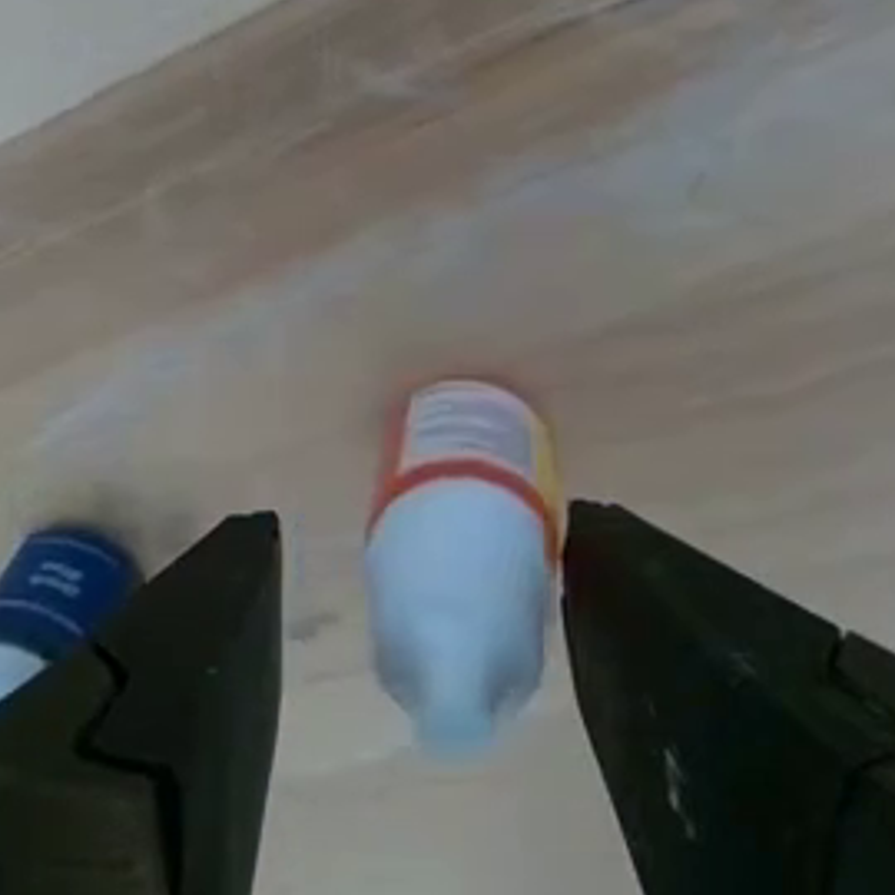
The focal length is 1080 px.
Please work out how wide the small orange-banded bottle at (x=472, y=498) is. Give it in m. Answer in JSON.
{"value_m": 0.017}
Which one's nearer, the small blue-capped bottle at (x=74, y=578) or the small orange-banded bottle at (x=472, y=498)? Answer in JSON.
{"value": "small orange-banded bottle"}
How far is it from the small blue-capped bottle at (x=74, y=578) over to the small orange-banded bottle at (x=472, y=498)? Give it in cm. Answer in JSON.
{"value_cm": 5.4}
